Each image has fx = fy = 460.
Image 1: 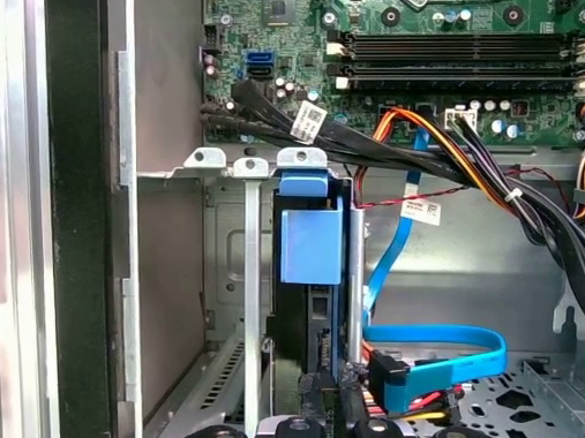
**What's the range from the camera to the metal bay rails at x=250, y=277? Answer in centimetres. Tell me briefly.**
Roughly 16.6 centimetres.

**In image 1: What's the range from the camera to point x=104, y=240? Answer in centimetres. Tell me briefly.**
Its depth is about 15.1 centimetres.

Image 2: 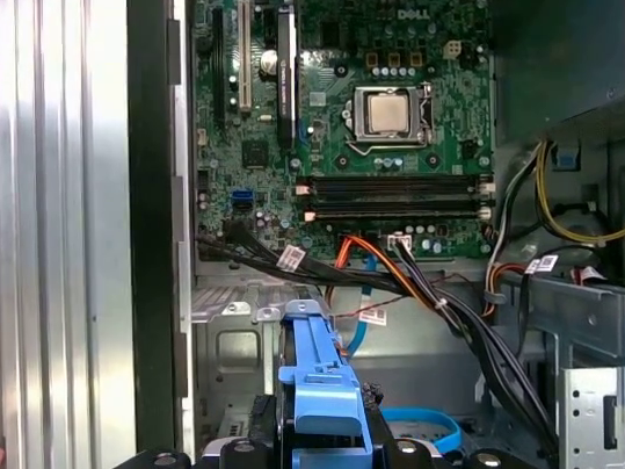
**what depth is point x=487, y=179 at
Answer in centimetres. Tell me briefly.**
Close to 37.6 centimetres.

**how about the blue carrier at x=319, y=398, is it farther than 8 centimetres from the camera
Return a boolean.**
true

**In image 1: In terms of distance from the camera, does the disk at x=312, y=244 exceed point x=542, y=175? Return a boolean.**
false

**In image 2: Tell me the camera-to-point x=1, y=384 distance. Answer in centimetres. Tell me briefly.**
Somewhere near 37.4 centimetres.

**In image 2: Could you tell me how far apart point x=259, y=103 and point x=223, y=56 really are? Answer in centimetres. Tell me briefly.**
My estimate is 4.7 centimetres.

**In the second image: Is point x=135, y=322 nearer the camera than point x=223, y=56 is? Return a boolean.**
true

